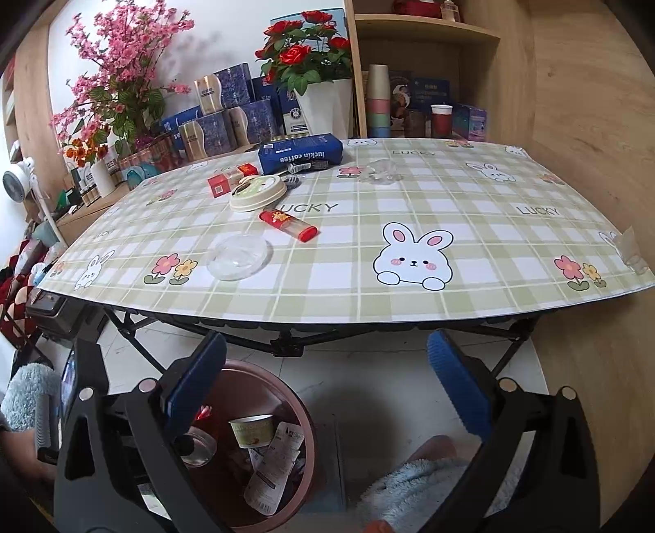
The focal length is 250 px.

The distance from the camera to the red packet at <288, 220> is 0.28 metres.
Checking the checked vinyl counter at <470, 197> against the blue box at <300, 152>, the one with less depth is the checked vinyl counter.
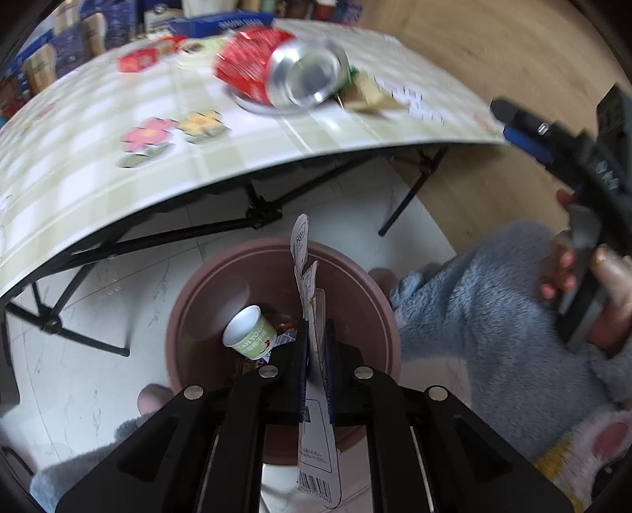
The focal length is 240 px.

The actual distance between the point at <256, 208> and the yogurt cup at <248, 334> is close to 0.19 metres.
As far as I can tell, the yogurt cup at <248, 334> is 0.36 metres from the camera.
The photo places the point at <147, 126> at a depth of 0.13 metres.
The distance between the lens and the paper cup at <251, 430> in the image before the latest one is 0.35 metres.
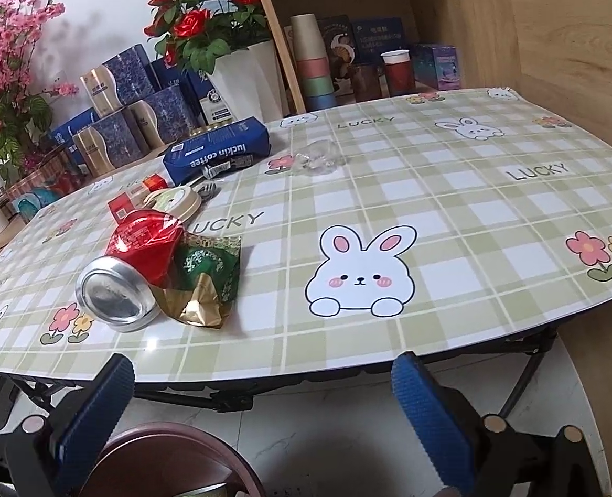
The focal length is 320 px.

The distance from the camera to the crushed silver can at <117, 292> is 0.19 metres.
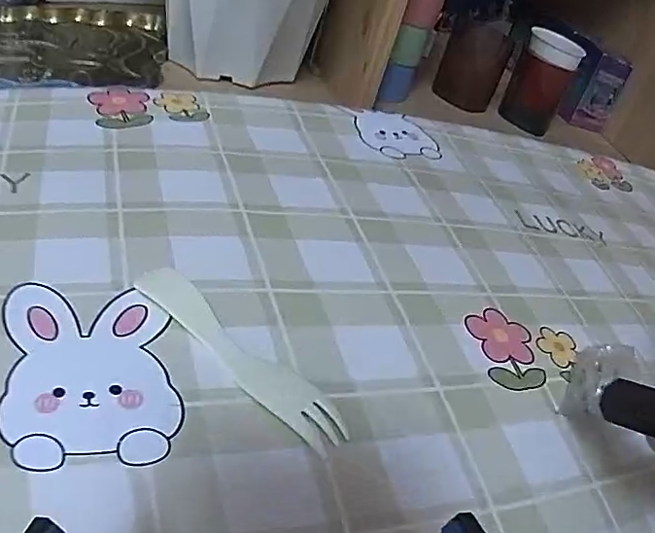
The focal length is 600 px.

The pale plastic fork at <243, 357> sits 0.24 metres from the camera.
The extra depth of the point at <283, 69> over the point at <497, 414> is 0.26 metres.
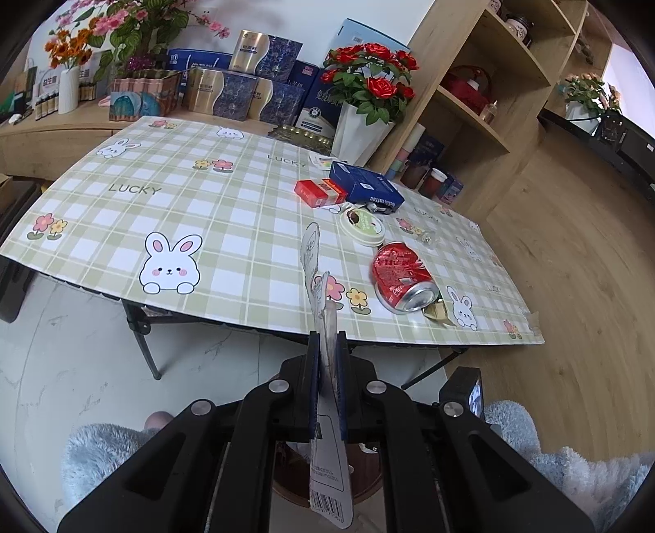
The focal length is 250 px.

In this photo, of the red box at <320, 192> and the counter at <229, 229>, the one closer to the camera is the counter.
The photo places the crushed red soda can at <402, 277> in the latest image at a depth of 0.34 metres.
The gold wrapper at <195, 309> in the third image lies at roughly 0.18 metres from the camera.
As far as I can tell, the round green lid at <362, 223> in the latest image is 0.43 metres from the camera.
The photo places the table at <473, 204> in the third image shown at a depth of 0.25 metres.
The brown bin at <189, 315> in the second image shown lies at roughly 0.24 metres from the camera.
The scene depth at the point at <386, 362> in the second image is 0.26 metres.
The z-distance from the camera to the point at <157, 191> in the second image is 0.11 metres.
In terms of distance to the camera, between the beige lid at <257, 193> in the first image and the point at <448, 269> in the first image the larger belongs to the beige lid at <257, 193> in the first image.
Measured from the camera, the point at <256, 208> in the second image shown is 0.32 metres away.
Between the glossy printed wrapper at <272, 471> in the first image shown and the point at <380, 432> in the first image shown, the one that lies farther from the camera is the point at <380, 432> in the first image shown.
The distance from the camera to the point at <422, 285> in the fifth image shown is 0.31 metres.
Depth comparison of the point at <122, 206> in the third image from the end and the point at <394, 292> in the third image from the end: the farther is the point at <122, 206> in the third image from the end.
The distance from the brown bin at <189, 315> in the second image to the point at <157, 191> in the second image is 0.17 metres.
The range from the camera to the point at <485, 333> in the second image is 0.22 metres.
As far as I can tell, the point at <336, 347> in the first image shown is 0.70 metres from the camera.
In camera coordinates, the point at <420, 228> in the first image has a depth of 0.25 metres.
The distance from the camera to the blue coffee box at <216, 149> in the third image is 0.40 metres.
